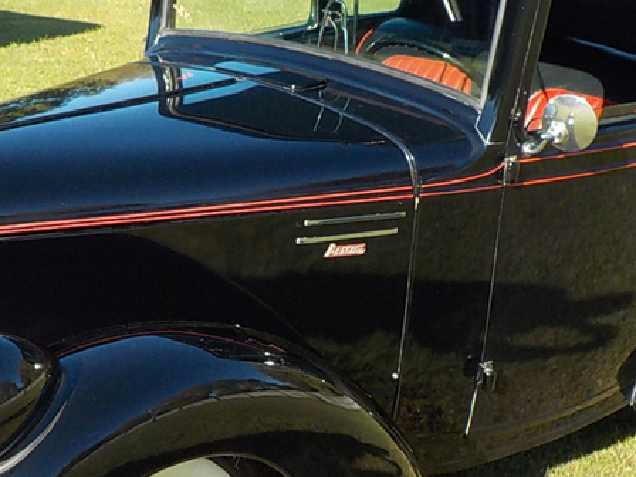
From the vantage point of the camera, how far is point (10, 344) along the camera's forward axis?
2.17m

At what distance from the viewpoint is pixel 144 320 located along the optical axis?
101 inches

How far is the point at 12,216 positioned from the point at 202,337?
1.63ft

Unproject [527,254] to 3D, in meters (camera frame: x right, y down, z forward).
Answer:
(0.57, 0.05, 3.13)

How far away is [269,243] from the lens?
2679mm

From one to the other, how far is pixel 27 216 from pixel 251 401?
25.0 inches

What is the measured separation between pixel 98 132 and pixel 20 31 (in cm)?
859

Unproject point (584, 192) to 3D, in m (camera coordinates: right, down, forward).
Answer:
(0.73, -0.13, 3.17)

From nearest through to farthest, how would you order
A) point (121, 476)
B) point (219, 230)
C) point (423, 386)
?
point (121, 476) < point (219, 230) < point (423, 386)

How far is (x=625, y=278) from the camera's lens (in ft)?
11.3

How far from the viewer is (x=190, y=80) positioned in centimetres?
320

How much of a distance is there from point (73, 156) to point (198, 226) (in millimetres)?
332

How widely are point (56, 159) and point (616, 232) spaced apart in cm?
166

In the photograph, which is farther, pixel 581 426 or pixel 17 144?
pixel 581 426

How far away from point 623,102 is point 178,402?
193 centimetres

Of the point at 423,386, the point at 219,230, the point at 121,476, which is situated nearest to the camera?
the point at 121,476

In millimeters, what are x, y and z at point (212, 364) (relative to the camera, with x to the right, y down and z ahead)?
(-229, 271, 2407)

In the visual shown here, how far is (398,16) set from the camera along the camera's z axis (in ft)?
10.5

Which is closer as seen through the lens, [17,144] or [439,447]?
[17,144]

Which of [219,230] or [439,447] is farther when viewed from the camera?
[439,447]

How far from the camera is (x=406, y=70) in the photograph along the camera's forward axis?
313 cm

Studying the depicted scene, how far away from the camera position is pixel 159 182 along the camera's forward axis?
2.58 metres

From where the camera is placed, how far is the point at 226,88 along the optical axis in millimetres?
3118
